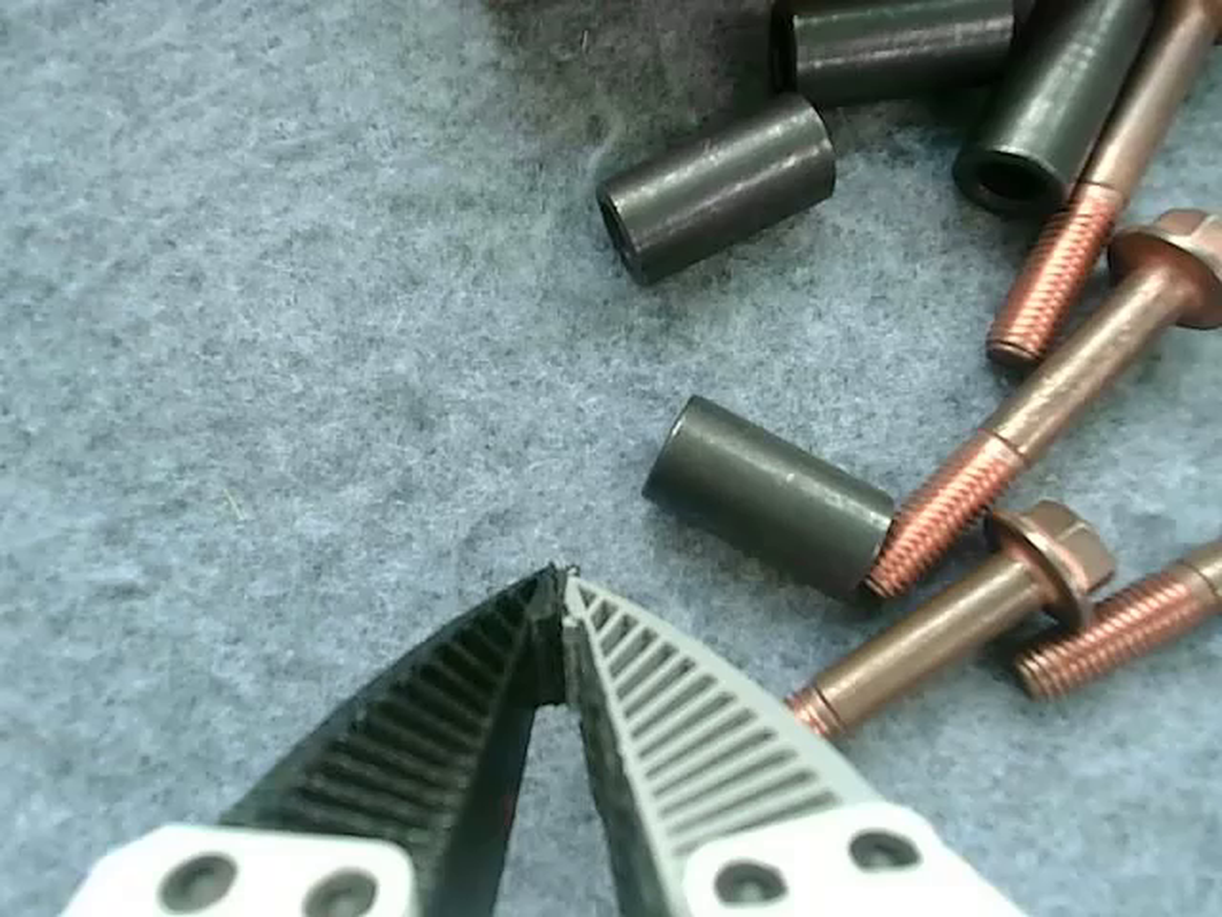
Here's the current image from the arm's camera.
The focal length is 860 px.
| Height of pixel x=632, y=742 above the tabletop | 4.6 cm. |
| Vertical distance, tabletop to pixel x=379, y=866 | 6.6 cm. |
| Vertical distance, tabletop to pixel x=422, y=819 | 5.5 cm. |
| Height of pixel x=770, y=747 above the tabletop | 4.7 cm. |
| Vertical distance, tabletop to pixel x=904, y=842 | 6.0 cm. |
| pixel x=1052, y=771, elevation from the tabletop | 0.0 cm. |
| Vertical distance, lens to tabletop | 13.9 cm. |
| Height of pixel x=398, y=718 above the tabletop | 4.3 cm. |
